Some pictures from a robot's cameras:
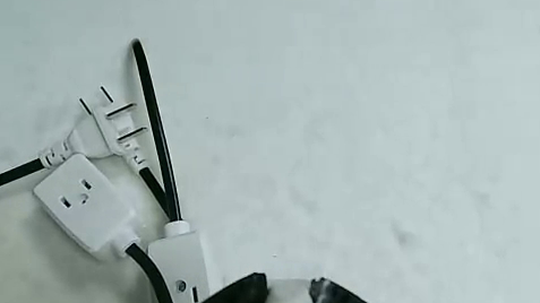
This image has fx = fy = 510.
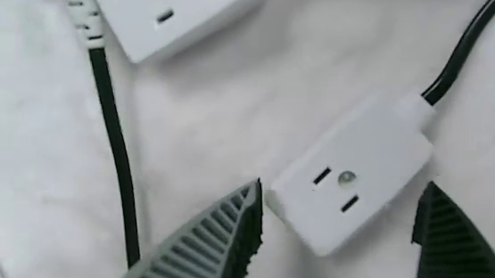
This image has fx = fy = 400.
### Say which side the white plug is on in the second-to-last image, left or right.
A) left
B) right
A)

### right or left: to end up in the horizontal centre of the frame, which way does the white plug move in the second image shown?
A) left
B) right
A)

